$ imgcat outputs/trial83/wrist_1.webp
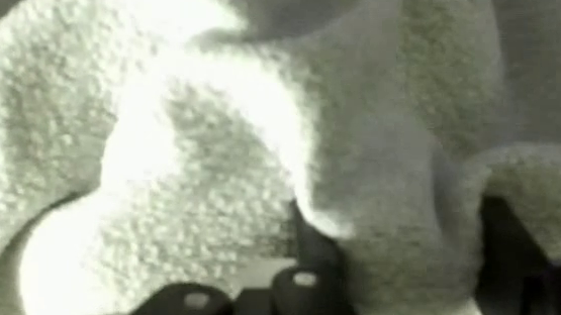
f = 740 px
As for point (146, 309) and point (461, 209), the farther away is point (461, 209).
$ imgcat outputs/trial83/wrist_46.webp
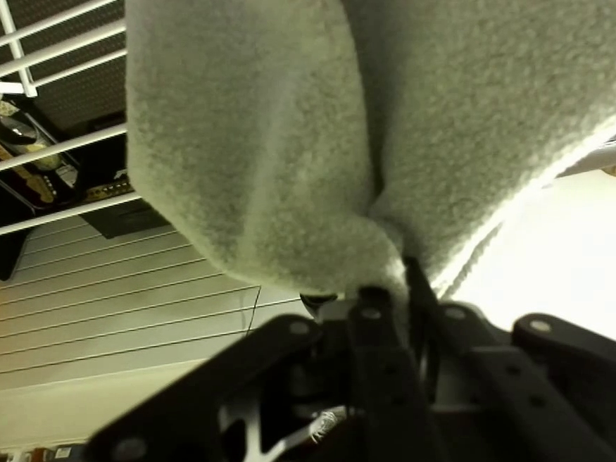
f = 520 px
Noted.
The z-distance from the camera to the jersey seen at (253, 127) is 15.0 centimeters.
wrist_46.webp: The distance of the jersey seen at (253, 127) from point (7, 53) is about 183.6 centimeters.
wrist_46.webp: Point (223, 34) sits 14.7 centimeters from the camera.
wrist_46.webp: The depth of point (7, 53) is 163.1 centimeters.
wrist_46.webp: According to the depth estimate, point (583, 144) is 13.7 centimeters from the camera.
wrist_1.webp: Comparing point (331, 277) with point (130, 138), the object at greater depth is point (130, 138).
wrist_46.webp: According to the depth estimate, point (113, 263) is 185.6 centimeters from the camera.
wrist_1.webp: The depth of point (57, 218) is 15.9 centimeters.
